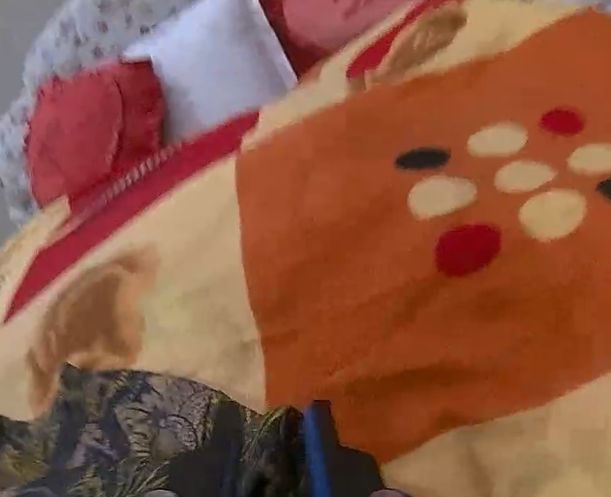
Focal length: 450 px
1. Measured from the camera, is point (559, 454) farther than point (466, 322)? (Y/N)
N.
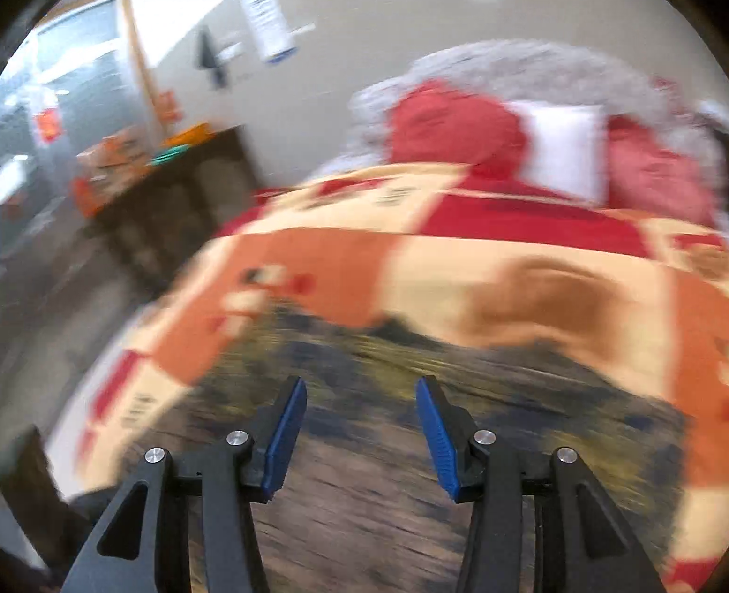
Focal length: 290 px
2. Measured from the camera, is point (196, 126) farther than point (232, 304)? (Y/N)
Y.
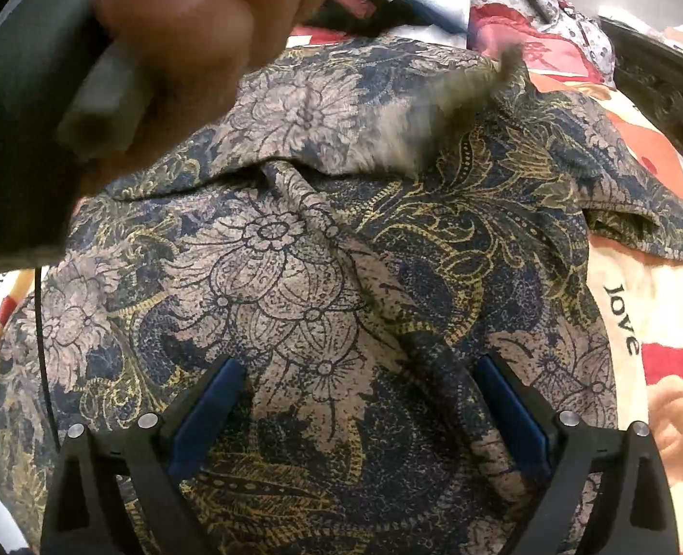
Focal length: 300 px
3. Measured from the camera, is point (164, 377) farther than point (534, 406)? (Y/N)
Y.
